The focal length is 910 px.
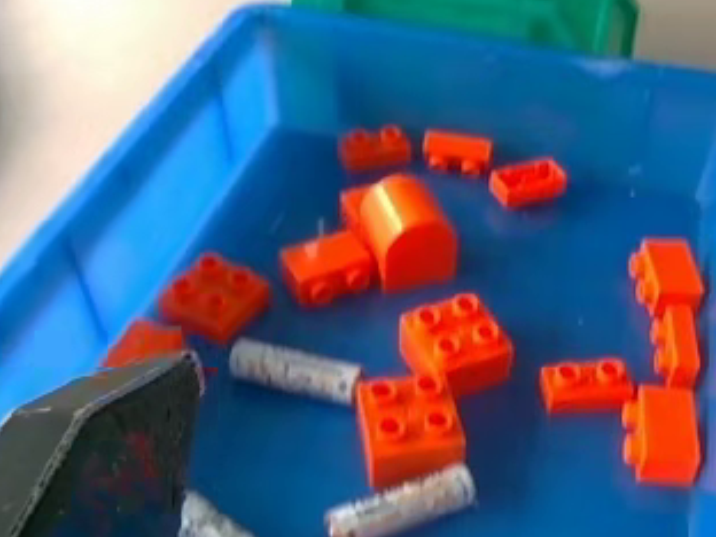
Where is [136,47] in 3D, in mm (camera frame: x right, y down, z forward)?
(-115, -115, 496)

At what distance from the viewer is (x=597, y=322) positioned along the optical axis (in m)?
0.324

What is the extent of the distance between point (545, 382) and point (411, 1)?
0.574 ft

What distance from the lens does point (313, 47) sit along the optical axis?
395 mm

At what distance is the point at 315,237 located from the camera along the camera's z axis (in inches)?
14.36

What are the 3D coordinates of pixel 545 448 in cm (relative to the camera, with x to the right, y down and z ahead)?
(6.0, 5.8, 28.5)

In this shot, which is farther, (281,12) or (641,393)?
(281,12)

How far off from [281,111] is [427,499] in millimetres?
217

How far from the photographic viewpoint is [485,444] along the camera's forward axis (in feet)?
0.943

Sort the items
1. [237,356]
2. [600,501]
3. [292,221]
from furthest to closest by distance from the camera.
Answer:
[292,221]
[237,356]
[600,501]

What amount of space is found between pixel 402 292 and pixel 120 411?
10.35 inches

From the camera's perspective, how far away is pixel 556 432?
289 mm

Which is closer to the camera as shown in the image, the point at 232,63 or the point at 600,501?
the point at 600,501

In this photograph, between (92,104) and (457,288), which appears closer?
(457,288)

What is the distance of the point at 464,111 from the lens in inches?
15.32

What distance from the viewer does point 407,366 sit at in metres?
0.312

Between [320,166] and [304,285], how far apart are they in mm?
87

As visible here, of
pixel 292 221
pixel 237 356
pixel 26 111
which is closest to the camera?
pixel 237 356

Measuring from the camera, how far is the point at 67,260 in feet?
0.947

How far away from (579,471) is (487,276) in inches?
3.65

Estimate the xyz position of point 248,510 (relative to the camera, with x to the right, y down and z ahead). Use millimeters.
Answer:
(-32, 73, 272)

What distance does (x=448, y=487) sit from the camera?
0.262 m
